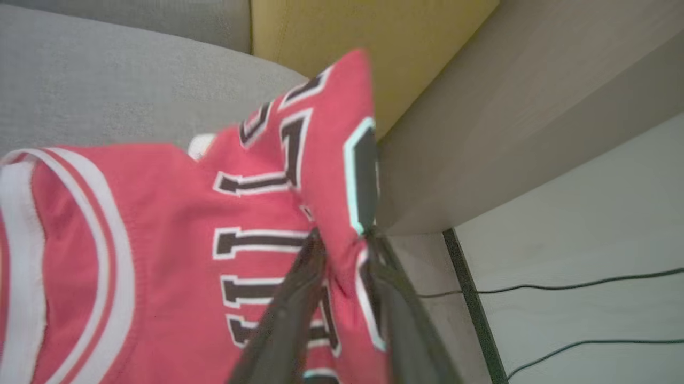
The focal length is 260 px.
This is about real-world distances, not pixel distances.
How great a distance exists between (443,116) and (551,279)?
396 mm

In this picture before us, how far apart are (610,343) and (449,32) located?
0.59 meters

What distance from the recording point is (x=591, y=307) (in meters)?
0.46

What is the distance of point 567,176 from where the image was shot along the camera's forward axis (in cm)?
48.6

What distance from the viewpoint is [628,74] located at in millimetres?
261

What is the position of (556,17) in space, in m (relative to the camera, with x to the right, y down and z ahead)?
(0.265, -0.244, 0.309)

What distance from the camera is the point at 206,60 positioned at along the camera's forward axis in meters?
0.28

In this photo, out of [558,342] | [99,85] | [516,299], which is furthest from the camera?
[516,299]

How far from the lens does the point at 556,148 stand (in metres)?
0.38

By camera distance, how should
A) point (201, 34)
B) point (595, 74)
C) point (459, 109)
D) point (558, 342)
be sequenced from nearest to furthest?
point (595, 74), point (201, 34), point (459, 109), point (558, 342)

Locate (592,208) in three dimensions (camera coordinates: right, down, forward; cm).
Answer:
(45.4, -0.9, 46.2)

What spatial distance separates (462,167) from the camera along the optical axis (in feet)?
1.45

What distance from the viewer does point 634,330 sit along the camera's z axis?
16.04 inches

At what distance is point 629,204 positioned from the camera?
429 millimetres

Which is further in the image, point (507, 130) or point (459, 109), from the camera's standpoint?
point (459, 109)

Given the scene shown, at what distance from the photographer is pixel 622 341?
421 mm

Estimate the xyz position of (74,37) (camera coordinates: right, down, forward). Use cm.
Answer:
(-24.2, -16.0, 22.1)

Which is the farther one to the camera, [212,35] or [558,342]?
[558,342]

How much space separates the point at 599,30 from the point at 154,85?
1.526 ft

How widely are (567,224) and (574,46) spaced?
337mm

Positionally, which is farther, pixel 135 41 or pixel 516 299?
pixel 516 299

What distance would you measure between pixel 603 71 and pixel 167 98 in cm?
45.0

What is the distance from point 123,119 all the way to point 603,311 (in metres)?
0.72
